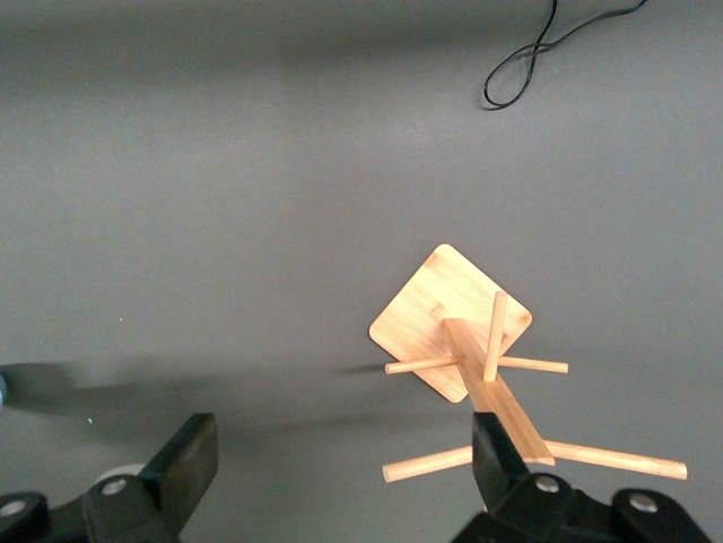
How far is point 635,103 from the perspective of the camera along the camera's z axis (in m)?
0.546

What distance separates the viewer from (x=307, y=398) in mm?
613

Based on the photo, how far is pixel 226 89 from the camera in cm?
56.0

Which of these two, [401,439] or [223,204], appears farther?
[401,439]

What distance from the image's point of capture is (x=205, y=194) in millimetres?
579

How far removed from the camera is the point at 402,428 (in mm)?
615

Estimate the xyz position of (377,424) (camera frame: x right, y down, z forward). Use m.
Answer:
(0.019, 0.213, 0.615)

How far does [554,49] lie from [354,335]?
44.6 centimetres

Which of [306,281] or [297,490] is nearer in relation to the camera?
[306,281]

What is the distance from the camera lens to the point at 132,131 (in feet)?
1.872

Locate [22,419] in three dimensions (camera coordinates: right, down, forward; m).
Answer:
(-0.500, 0.213, 0.633)

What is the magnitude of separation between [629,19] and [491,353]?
47.1 cm

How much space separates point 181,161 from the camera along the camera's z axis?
57.4 cm

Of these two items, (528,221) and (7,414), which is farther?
(7,414)

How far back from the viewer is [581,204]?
565 millimetres

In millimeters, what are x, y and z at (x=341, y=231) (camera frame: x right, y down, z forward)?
(-30, -55, 580)

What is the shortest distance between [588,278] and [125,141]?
0.638 m

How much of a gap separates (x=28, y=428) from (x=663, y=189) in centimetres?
94.3

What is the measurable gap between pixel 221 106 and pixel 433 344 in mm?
416

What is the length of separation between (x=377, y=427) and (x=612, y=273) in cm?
38.1

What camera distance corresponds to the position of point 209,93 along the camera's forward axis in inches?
22.08
